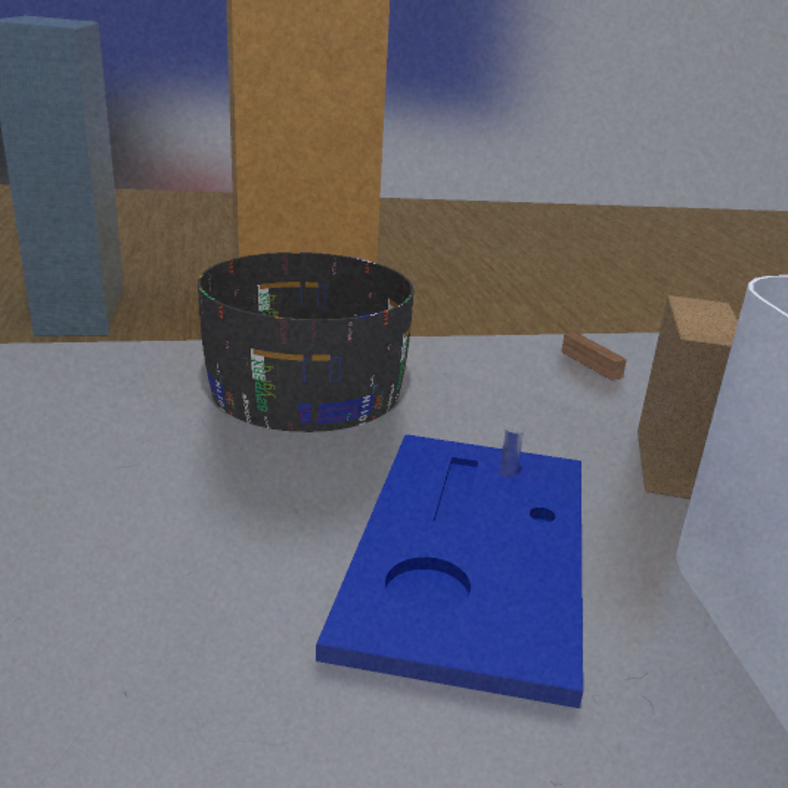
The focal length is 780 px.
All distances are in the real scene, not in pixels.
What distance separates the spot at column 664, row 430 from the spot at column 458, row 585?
Around 16 cm.
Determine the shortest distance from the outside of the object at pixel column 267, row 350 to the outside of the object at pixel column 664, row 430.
Around 17 cm.
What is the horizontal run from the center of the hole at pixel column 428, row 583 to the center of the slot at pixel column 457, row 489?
Around 8 cm.
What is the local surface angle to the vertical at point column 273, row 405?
Around 7 deg.
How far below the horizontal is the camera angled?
Around 26 deg.
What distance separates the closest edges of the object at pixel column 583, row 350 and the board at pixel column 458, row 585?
Around 16 cm.
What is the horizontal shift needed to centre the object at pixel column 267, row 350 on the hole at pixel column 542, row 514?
Around 22 cm.
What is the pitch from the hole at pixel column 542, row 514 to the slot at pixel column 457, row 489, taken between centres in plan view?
Around 5 cm.
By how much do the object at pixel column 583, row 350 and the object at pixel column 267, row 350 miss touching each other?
Around 16 cm.
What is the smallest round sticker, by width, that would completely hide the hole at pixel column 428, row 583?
Around 4 cm.
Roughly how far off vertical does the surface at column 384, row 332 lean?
Around 1 deg.
